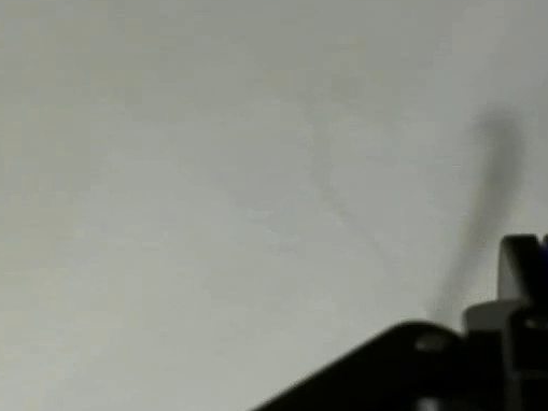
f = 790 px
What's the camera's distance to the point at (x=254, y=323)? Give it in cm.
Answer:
about 66.4 cm
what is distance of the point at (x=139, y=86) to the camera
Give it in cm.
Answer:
about 70.8 cm
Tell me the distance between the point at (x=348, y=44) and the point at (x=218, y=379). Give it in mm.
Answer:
about 338 mm
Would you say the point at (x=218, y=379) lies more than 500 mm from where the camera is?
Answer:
yep
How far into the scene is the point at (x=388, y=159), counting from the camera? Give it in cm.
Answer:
about 73.5 cm
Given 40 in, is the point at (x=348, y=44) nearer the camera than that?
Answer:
yep
